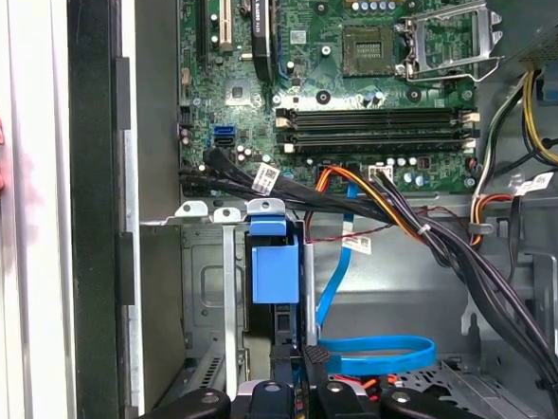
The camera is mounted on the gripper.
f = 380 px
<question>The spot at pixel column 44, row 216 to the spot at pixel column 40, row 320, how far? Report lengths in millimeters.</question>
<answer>Roughly 95mm in a straight line.</answer>
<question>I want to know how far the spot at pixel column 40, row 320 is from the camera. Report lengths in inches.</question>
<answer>13.1in.</answer>
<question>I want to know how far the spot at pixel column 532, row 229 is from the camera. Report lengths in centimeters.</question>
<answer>The depth is 24.4cm.</answer>
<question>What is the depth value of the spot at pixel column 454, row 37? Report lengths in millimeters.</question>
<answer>Its depth is about 314mm.</answer>
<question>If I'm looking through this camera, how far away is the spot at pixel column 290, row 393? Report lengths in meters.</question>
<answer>Roughly 0.111m.</answer>
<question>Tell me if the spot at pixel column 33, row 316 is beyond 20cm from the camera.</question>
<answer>Yep</answer>
